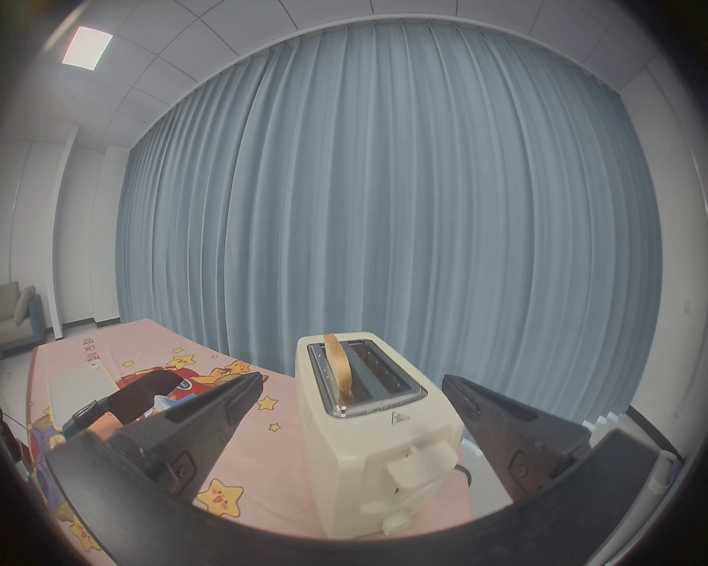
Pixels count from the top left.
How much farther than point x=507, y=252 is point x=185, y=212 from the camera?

0.320 metres

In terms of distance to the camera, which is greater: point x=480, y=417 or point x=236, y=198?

point x=236, y=198

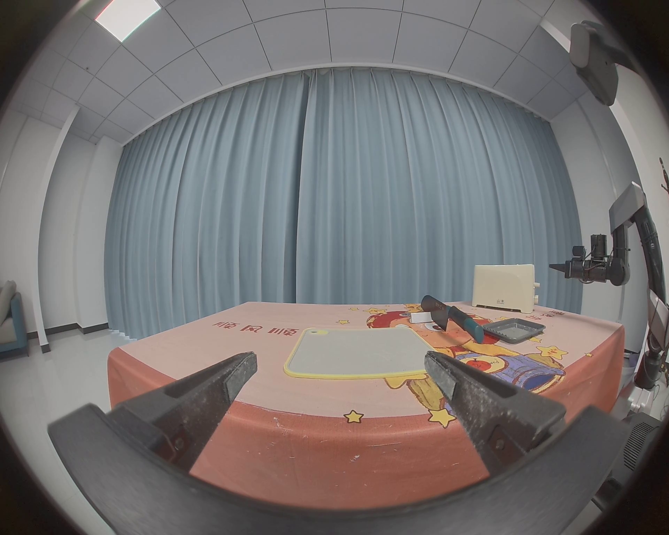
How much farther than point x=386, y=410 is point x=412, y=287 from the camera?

0.942 metres

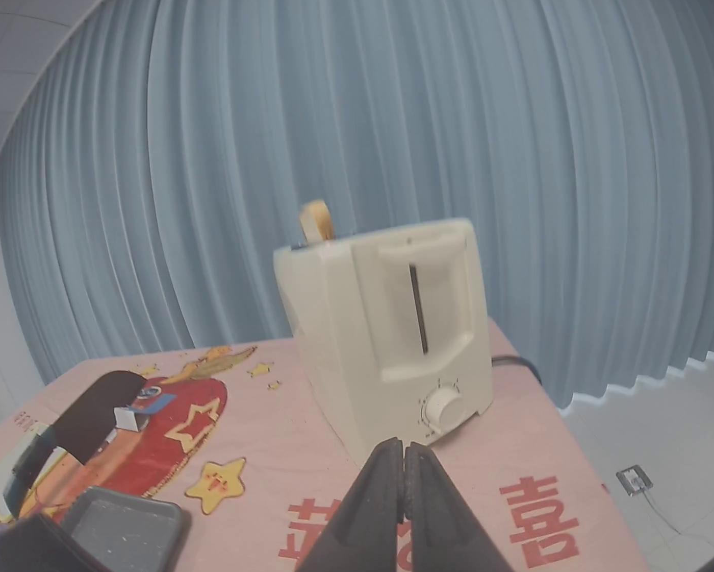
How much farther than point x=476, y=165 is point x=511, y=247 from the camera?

0.113 metres

